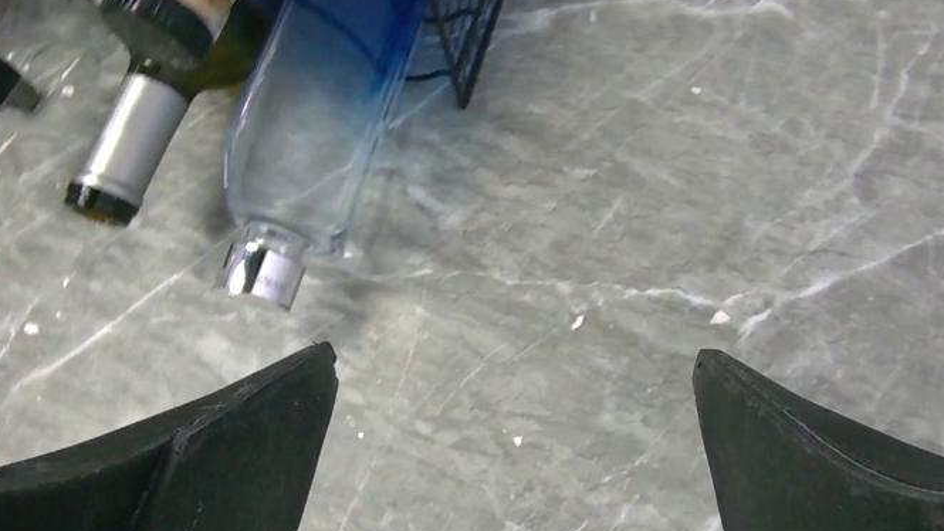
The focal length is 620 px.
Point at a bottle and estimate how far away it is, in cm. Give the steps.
Pixel: (308, 121)
Edges: (245, 90), (380, 137)
Size in the image = sqrt((380 - 245)**2 + (137 - 90)**2) = 143 px
True size ~ 5.9 cm
Distance from the camera = focal length * true size / size in the image = 620 * 5.9 / 143 = 25.6 cm
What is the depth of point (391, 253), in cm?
33.4
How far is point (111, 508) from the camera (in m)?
0.073
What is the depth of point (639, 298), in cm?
32.7
